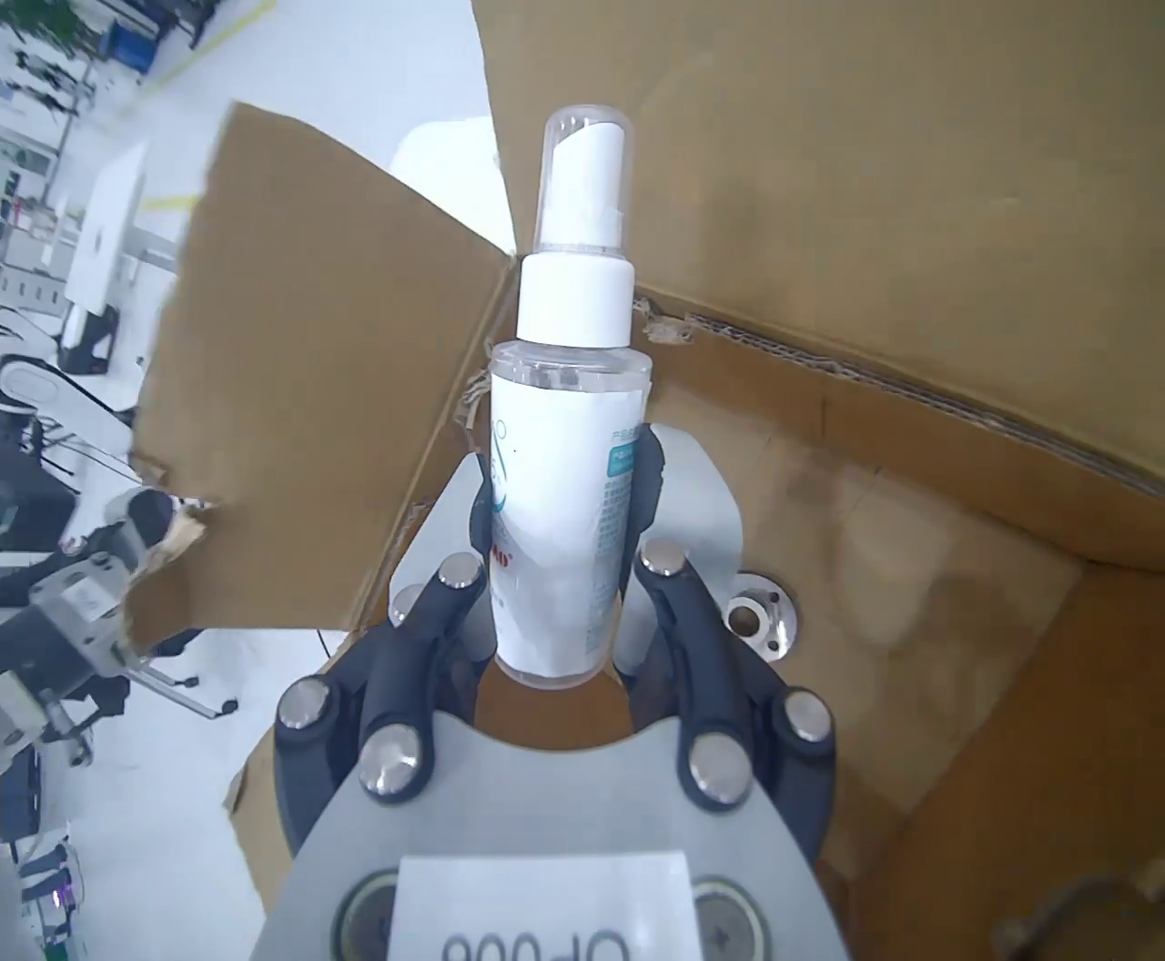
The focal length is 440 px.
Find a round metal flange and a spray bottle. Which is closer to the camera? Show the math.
Round metal flange: pixel (758, 612), depth: about 25.5 cm
Spray bottle: pixel (568, 389), depth: about 9.6 cm
Comparison: 9.6 < 25.5
Closer to the camera: spray bottle
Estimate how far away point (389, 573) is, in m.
0.236
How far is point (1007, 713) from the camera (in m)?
0.187
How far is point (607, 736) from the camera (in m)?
0.306
